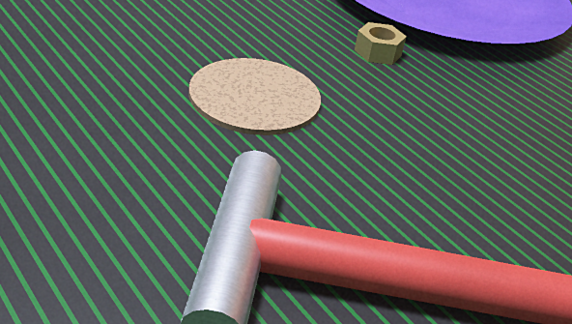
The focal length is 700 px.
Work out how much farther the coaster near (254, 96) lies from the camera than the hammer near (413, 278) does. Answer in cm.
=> 13.4 centimeters.
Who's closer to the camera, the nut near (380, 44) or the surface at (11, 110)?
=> The surface at (11, 110).
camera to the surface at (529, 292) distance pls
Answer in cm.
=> 31.9 centimeters.
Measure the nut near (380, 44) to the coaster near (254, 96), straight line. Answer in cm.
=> 11.4 centimeters.
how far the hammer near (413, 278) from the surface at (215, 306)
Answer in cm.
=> 9.3 centimeters.
